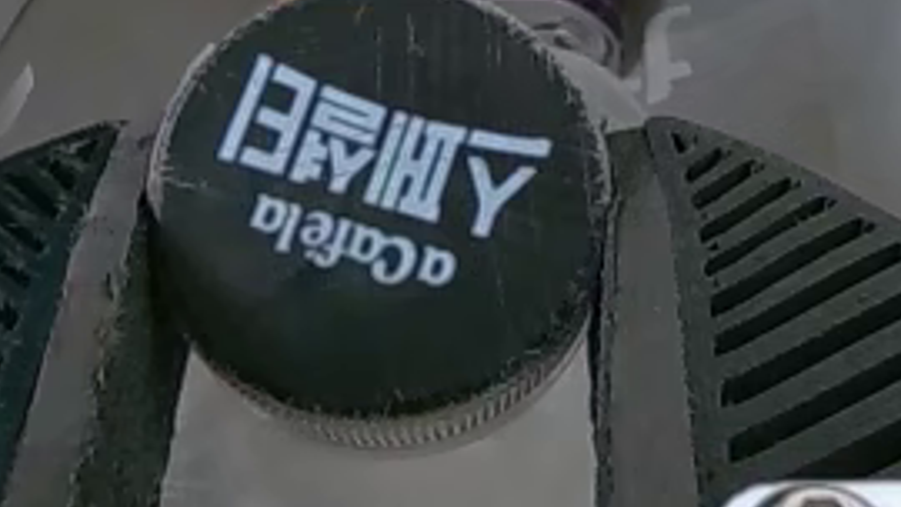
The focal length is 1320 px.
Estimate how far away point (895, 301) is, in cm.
9.1
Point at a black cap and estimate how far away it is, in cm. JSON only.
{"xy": [382, 158], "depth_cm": 10.6}
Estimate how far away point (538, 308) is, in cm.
10.3
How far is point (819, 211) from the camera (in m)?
0.103
